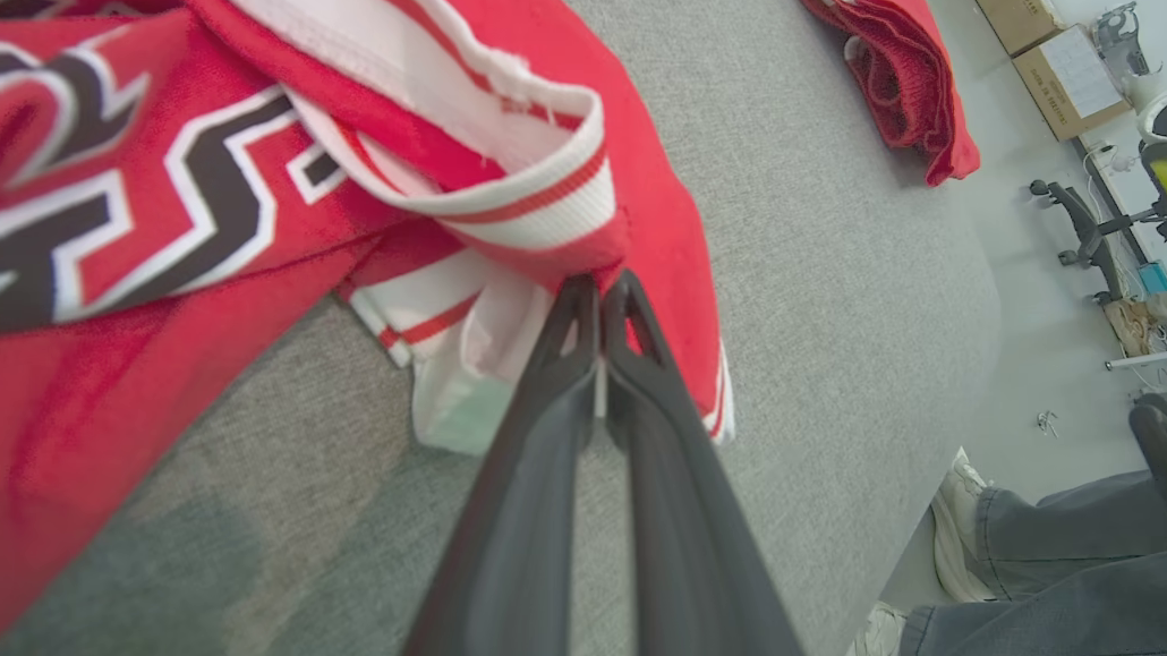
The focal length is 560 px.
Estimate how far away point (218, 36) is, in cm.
10.2
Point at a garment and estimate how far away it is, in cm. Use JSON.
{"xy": [1099, 620], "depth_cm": 49.9}
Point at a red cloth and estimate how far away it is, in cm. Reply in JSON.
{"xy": [897, 61], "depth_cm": 31.8}
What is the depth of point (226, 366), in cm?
9.1
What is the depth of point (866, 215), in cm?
29.6
